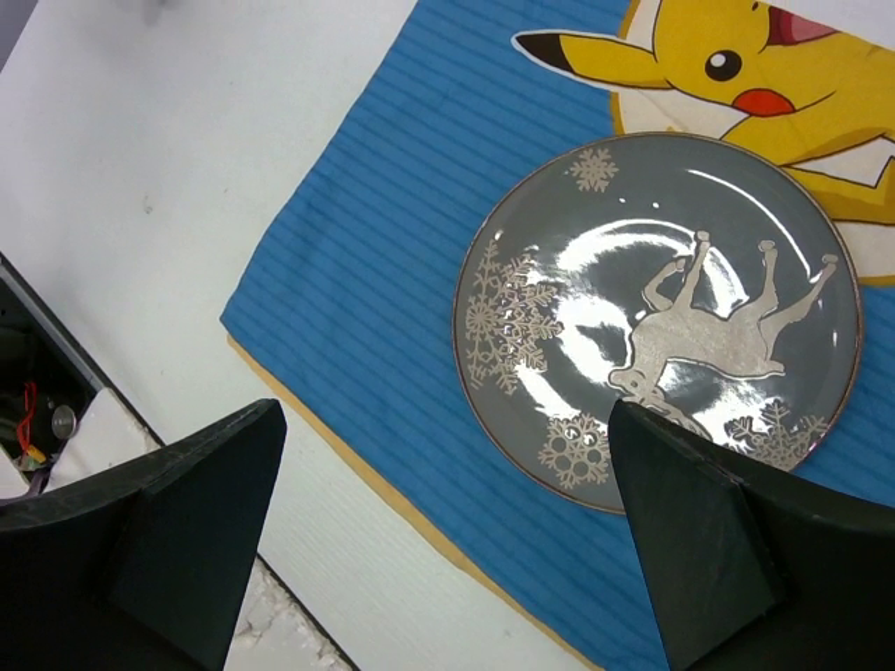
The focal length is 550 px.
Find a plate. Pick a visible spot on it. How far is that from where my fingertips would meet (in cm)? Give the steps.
Where the fingertips would meet: pixel (442, 410), depth ≈ 14.9 cm
Plate: pixel (560, 238), depth ≈ 33.0 cm
Ahead = object depth − fingertip depth = 33.0 − 14.9 = 18.1 cm
Right of the fingertips ≈ 7.0 cm
Down from the fingertips ≈ -7.8 cm
Straight-line distance = √(ahead² + right² + down²) = √(18.1² + 7.0² + (-7.8)²) = 20.9 cm
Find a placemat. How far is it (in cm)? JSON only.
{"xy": [379, 252], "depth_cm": 38.4}
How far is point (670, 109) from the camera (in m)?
0.323
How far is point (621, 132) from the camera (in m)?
0.332
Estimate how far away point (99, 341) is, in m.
0.483
